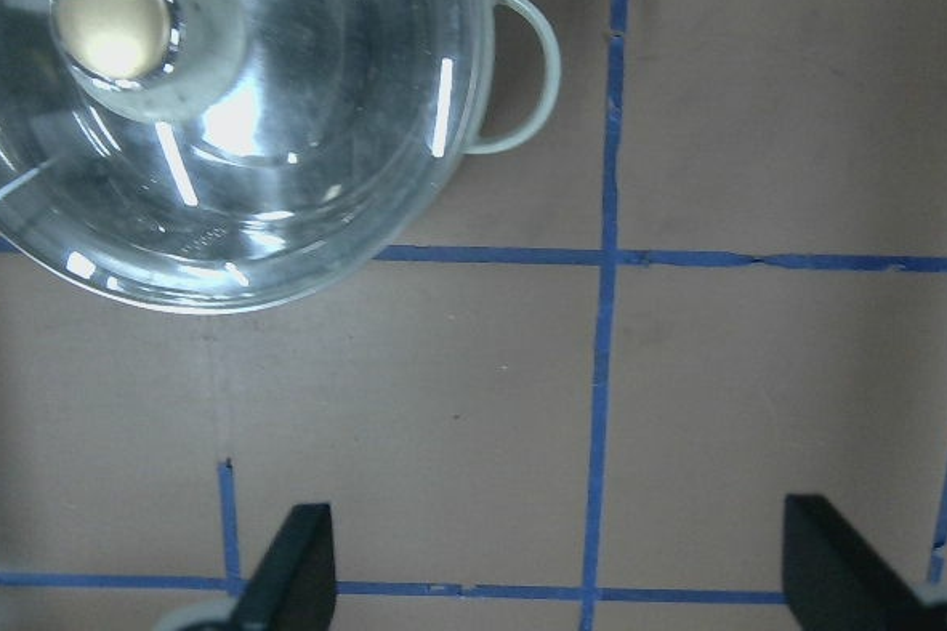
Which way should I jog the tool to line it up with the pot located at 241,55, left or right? left
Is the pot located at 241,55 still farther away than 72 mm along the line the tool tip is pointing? yes
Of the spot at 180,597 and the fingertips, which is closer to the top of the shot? the fingertips
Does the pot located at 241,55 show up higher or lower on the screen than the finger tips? higher
